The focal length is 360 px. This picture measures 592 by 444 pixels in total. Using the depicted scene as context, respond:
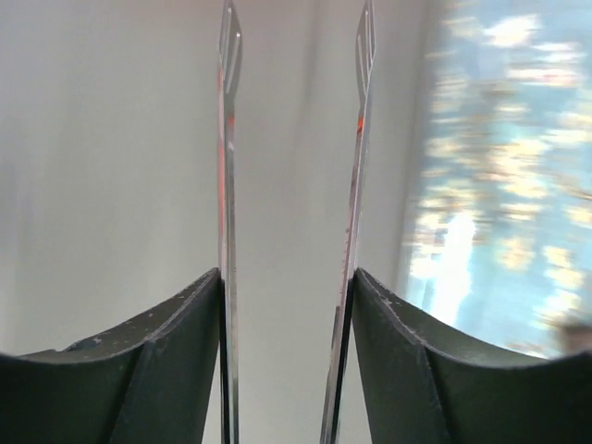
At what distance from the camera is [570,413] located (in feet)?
0.122

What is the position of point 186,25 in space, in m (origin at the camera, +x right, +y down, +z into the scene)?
(-0.099, -0.180, 0.324)

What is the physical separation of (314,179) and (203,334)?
22.7 centimetres

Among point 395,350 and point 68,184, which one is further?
point 68,184

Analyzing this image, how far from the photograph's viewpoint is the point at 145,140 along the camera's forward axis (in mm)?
337

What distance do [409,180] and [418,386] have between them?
0.260 metres

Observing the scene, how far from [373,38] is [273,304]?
0.248 m

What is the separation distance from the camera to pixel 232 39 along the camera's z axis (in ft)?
1.047

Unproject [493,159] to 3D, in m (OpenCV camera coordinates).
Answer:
(0.163, -0.054, 0.297)

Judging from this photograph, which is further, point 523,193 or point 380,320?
point 523,193

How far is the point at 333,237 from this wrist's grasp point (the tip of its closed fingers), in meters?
0.178

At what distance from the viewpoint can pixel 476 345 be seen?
75mm

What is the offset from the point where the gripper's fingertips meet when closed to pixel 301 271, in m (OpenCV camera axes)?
(0.008, 0.022, 0.180)

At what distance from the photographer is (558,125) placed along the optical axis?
28.8cm

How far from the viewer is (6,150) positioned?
356mm

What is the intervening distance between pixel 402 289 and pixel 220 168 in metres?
0.194

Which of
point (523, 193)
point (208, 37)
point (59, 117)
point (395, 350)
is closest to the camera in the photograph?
point (395, 350)

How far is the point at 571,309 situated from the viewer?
0.978 feet

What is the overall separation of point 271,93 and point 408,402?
29.1cm

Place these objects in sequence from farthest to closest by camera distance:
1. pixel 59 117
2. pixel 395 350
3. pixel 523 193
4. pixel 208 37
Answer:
pixel 59 117, pixel 208 37, pixel 523 193, pixel 395 350

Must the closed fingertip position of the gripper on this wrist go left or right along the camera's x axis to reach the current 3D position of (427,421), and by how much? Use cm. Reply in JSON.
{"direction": "right", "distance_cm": 2.8}

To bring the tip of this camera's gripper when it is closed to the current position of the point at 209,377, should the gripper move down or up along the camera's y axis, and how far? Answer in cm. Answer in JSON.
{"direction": "down", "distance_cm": 3.1}

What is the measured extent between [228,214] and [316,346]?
14.7cm

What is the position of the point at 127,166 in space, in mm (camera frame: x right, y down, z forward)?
(-160, -56, 342)

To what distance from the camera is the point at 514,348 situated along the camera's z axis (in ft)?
1.008

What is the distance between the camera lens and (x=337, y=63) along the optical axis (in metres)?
0.310

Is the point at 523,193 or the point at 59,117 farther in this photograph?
the point at 59,117
